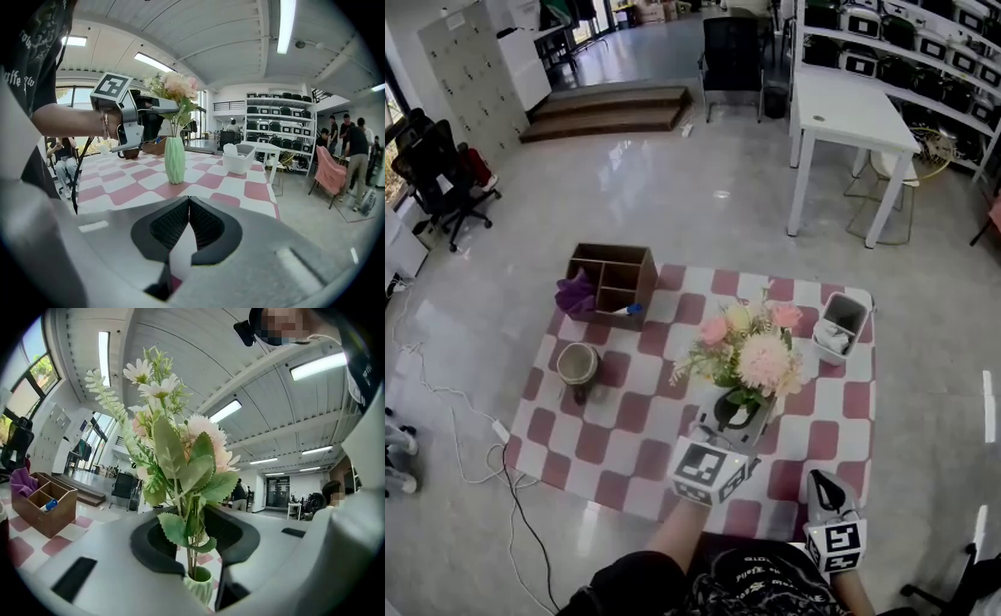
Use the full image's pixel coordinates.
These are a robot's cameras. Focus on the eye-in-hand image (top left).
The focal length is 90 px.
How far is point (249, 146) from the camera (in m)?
0.34
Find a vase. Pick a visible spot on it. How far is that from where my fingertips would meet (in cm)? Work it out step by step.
Where the fingertips would meet: pixel (185, 195), depth ≈ 10.7 cm
Vase: pixel (174, 159), depth ≈ 21.5 cm
Ahead = object depth - fingertip depth = 21.5 - 10.7 = 10.8 cm
Right of the fingertips ≈ -3.2 cm
Down from the fingertips ≈ -3.5 cm
Total distance = √(ahead² + right² + down²) = √(10.8² + (-3.2)² + (-3.5)²) = 11.8 cm
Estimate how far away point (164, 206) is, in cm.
7.4
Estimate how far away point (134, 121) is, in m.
0.16
